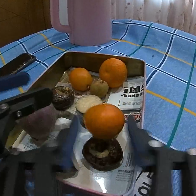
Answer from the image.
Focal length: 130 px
distance the orange near (103, 121) and the tin near (140, 74)
Give it in meters.
0.147

How wide does the orange near (103, 121) measure in meters?
0.036

What's the range from the camera to the dark fruit near (103, 154) in meters?
0.115

